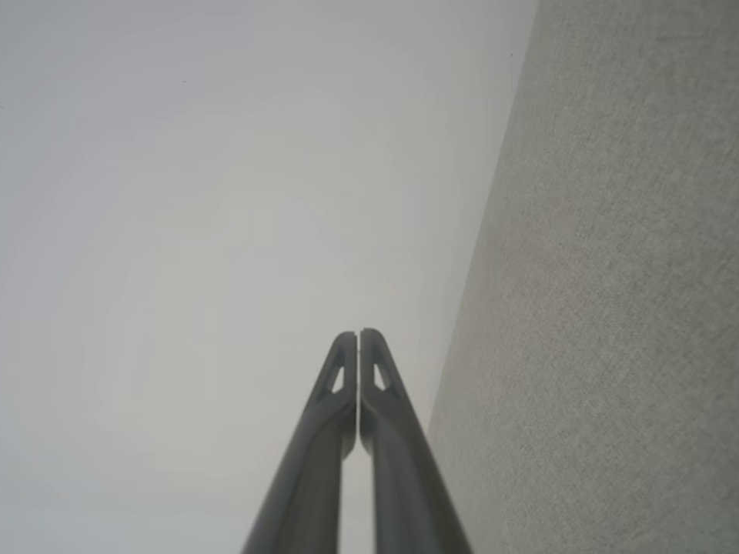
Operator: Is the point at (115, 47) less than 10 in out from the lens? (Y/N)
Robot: N
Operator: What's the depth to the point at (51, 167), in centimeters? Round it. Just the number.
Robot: 42
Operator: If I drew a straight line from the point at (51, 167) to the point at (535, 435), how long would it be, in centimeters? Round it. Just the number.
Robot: 57
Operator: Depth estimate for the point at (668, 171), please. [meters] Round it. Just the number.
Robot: 0.16
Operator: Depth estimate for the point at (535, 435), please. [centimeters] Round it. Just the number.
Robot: 25
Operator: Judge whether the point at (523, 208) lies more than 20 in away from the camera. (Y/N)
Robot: N
